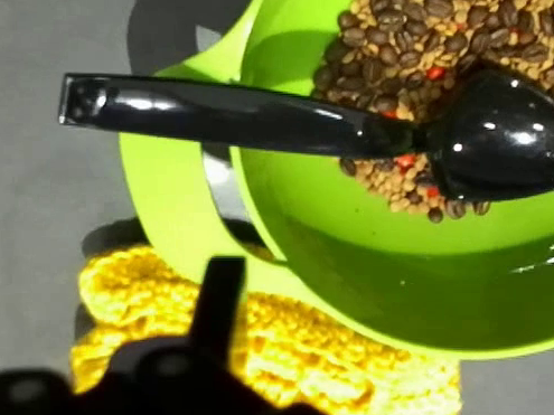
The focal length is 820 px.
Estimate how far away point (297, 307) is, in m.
0.370
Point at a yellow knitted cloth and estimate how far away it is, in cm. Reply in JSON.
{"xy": [306, 361], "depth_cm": 35.8}
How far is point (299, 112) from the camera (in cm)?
28.4
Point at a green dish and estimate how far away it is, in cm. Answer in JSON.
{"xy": [495, 285], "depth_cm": 37.9}
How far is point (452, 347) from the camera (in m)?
0.336
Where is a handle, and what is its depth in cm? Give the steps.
Location: (162, 106)
Endpoints: (234, 146), (242, 87)
Span in the image = sqrt((242 - 234)^2 + (146 - 87)^2) = 60 px
Actual span: about 2.0 cm
Depth = focal length * actual span / span in the image = 820 * 2.0 / 60 = 27.3 cm
